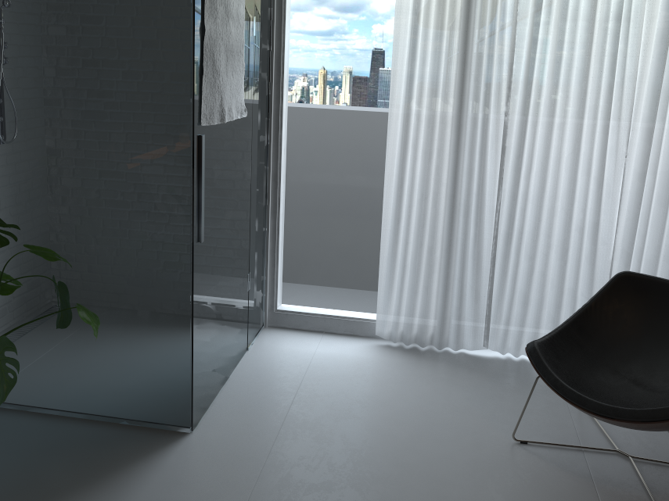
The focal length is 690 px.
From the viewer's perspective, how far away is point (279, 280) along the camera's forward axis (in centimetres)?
412

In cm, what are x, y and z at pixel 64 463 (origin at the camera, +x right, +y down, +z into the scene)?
(-105, 83, 277)

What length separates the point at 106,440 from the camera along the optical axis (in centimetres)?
294

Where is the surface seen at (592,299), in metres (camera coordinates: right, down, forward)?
(1.19, 0.22, 3.21)

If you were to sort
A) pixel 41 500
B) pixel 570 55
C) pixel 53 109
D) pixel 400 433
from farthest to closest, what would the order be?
pixel 570 55 → pixel 400 433 → pixel 53 109 → pixel 41 500

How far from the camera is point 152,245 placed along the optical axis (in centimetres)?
281

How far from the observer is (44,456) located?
2.81m

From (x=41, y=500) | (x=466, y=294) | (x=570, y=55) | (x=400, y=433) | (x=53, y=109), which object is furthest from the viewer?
(x=466, y=294)

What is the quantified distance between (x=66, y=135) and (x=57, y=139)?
1.7 inches

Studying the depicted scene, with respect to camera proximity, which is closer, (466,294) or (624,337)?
(624,337)

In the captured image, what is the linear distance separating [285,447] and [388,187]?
1.49m

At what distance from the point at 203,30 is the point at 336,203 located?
1527 millimetres

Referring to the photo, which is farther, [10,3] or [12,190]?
[12,190]

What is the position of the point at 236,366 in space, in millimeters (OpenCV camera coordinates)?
(-506, 599, 3631)

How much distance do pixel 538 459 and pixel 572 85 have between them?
183 centimetres

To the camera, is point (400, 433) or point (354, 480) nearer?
point (354, 480)

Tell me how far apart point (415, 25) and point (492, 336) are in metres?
1.74

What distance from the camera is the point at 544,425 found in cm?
321

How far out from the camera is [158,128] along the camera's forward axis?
267 centimetres

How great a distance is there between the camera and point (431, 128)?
3.58 metres

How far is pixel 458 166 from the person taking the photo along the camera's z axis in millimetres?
3625

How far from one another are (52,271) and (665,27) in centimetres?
304

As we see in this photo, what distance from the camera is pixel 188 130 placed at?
2.66m
